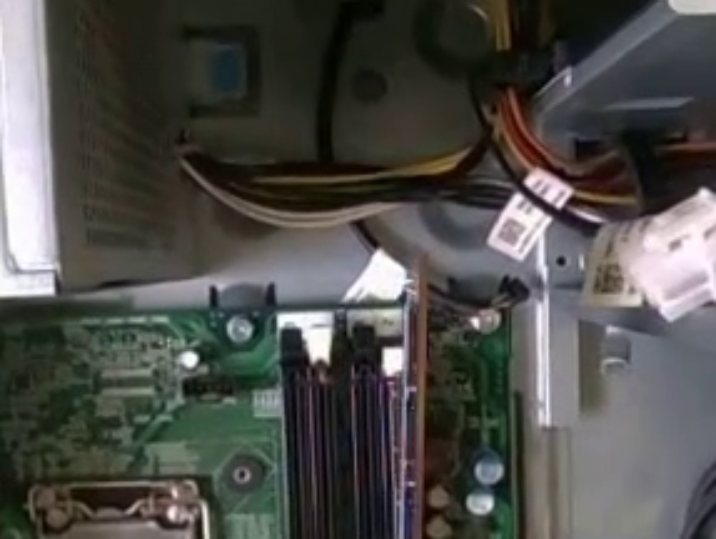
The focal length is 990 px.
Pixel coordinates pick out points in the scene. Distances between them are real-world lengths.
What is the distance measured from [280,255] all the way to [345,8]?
75 mm

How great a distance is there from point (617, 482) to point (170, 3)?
0.653 ft

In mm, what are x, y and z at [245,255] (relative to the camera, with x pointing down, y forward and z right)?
(-4, 299, -34)

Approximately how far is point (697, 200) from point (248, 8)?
165mm

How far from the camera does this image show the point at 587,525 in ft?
1.02

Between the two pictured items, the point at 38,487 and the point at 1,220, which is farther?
the point at 38,487

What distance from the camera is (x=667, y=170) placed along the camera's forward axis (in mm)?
283

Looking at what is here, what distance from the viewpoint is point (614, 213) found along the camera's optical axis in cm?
27.7

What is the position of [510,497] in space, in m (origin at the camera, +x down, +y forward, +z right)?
(0.069, 0.295, 0.046)

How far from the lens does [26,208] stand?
14.6 cm

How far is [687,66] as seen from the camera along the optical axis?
0.612ft

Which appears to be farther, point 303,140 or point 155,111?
point 303,140

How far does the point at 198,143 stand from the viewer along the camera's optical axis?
297 mm

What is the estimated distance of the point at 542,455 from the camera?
1.002 feet

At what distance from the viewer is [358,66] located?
30.0 cm

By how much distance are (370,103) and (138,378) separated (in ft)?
0.35

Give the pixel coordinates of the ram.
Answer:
[415,460]
